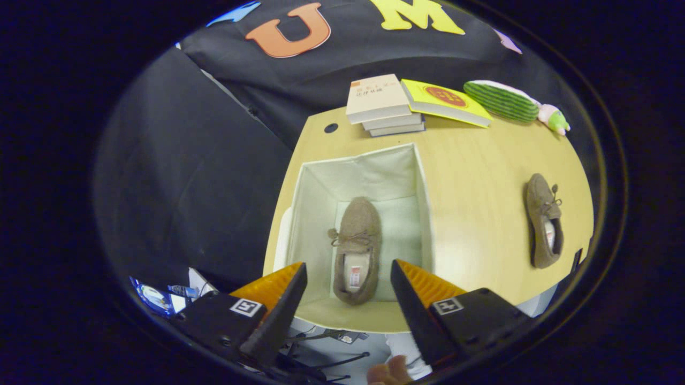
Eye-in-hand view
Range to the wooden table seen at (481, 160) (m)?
Its depth is about 0.346 m.
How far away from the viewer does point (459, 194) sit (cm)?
Approximately 33.6 cm.
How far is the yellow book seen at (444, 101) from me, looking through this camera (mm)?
Its depth is about 352 mm.
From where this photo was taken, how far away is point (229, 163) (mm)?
Estimated at 682 mm.
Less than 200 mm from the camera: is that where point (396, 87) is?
No.
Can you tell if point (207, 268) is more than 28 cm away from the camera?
Yes.
